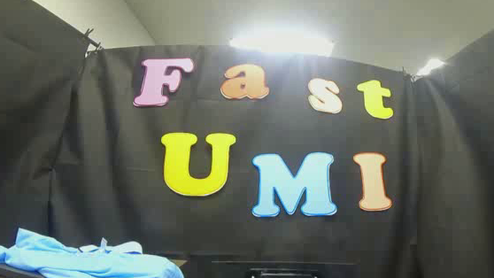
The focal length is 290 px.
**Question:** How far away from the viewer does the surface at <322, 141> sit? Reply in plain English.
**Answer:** I'd estimate 1.29 metres.

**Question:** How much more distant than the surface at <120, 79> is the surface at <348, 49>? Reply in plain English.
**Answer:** Just about 1.71 metres.

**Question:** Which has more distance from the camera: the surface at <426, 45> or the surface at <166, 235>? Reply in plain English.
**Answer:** The surface at <426, 45>, I'd say.

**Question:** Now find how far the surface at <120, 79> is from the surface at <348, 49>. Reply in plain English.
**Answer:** Approximately 2.56 metres.

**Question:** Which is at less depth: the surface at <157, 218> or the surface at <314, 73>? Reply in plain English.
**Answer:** The closer one is the surface at <157, 218>.

